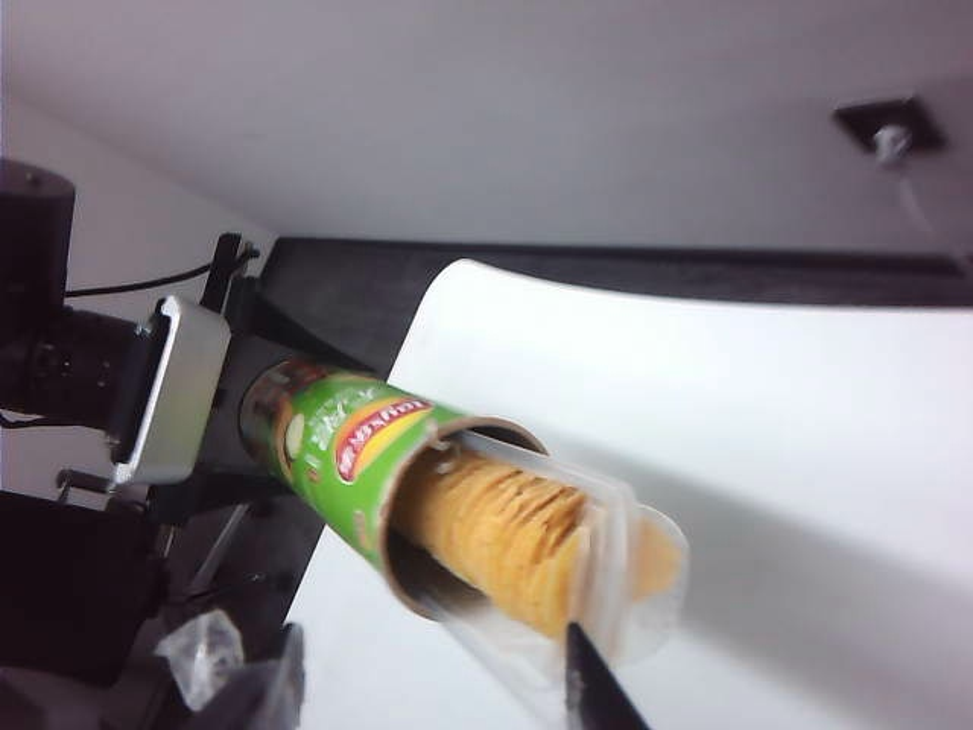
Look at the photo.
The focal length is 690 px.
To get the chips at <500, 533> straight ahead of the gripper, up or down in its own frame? For pointing at the chips at <500, 533>, the required vertical shift in the gripper frame is down.
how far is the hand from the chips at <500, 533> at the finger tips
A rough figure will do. That's about 11 cm.
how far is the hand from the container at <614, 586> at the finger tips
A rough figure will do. That's about 10 cm.
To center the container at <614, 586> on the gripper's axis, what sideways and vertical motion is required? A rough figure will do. Shift 4 cm to the right and 6 cm down.
